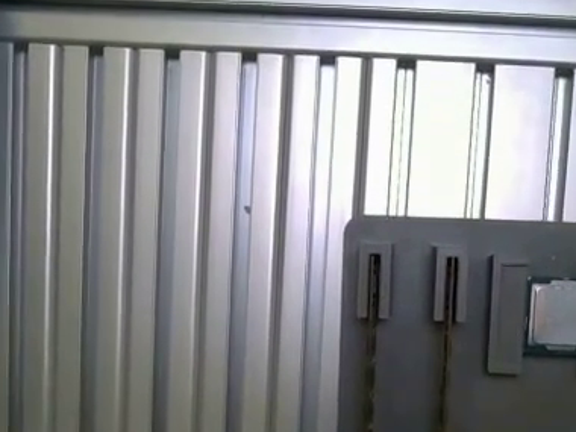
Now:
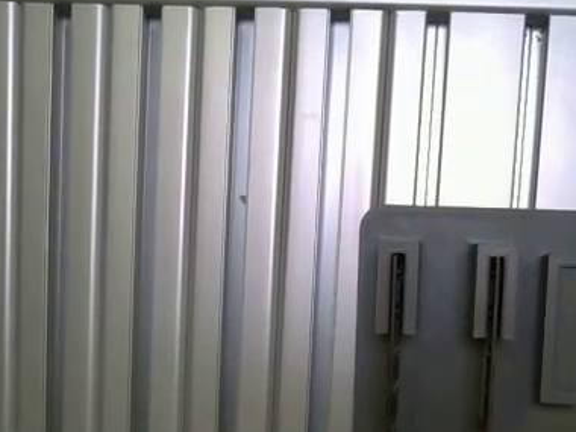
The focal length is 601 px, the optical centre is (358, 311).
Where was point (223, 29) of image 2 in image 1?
[231, 71]
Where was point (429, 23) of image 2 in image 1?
[399, 68]
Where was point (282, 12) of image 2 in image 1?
[280, 58]
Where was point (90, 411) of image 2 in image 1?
[118, 385]
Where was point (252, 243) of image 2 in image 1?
[255, 245]
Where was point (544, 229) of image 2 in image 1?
[490, 235]
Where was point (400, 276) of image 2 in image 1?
[377, 272]
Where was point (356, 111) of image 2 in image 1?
[341, 138]
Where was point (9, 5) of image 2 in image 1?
[51, 47]
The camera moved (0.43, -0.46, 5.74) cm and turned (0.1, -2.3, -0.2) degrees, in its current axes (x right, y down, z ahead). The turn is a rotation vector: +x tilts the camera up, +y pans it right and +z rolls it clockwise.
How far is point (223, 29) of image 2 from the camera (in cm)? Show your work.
Match in image 1: (231, 71)
Lens distortion: small
With the camera's turn undone = (231, 71) rotated by (-0.1, 2.3, 0.2) degrees = (257, 74)
Parallax in y = 74 - 29 = 45 px
Pixels from centre = 74 - 311 = -237 px
Depth = (focal length × move down - pixels from centre × move ahead) / parallax = (601 × (-0.46) - (-237) × 5.74) / 45 = (-276.46 - (-1360.38)) / 45 = 1083.92 / 45 = 24.1 cm
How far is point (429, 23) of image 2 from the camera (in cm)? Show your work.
Match in image 1: (399, 68)
Lens distortion: small
With the camera's turn undone = (399, 68) rotated by (-0.1, 2.3, 0.2) degrees = (424, 69)
Parallax in y = 69 - 23 = 46 px
Pixels from centre = 69 - 311 = -242 px
Depth = (focal length × move down - pixels from centre × move ahead) / parallax = (601 × (-0.46) - (-242) × 5.74) / 46 = (-276.46 - (-1389.08)) / 46 = 1112.62 / 46 = 24.2 cm
